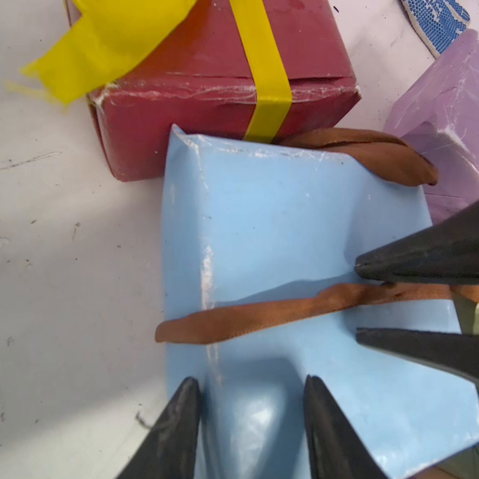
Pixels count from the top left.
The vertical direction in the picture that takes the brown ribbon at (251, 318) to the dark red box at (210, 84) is up.
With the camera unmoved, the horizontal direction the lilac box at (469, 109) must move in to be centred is left.
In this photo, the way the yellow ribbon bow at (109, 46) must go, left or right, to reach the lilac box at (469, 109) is right.
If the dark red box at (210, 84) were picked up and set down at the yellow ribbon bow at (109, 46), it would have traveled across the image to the left.
